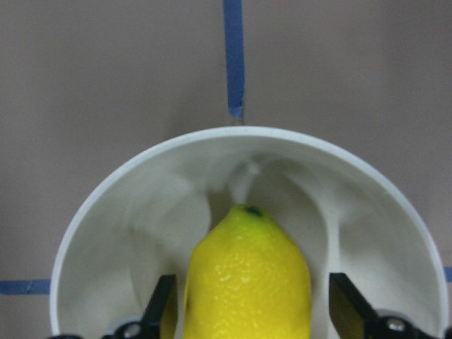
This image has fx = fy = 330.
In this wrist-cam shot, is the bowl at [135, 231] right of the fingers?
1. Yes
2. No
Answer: 2.
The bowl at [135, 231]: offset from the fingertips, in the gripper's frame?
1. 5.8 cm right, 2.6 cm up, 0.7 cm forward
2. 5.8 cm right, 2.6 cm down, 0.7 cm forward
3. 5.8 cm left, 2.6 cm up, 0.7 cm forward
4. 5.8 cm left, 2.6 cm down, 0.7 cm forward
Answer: 3.
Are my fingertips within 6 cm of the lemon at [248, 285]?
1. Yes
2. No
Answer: 1.
